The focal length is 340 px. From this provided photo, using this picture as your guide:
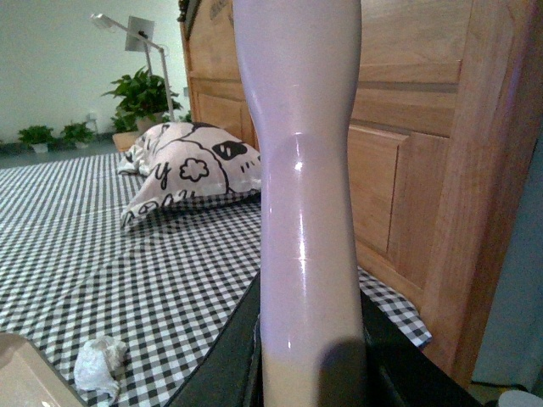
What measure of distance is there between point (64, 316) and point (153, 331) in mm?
156

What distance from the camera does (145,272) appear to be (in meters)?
0.614

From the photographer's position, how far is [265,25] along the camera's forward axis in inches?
3.85

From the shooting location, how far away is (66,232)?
31.45 inches

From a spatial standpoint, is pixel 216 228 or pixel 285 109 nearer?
pixel 285 109

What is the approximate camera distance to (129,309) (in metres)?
0.521

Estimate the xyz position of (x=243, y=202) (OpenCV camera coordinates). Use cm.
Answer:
(-7.5, -1.4, 89.0)

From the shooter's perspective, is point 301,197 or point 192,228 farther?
point 192,228

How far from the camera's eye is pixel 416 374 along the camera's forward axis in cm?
6.2

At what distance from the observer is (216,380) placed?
0.200 ft

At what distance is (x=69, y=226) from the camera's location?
32.63 inches

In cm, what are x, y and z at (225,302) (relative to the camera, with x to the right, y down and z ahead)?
(-7.3, 14.8, 52.7)

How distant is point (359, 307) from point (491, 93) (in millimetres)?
369

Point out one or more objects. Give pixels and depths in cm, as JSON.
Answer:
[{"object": "trash", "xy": [100, 363], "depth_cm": 40.5}, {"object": "brush handle", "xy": [300, 170], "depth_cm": 8.4}]

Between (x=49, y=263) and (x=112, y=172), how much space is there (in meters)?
0.627

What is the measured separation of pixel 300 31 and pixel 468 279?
0.418 metres

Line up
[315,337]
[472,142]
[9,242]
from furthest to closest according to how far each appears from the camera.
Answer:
[9,242] → [472,142] → [315,337]

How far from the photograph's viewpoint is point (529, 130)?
362 mm
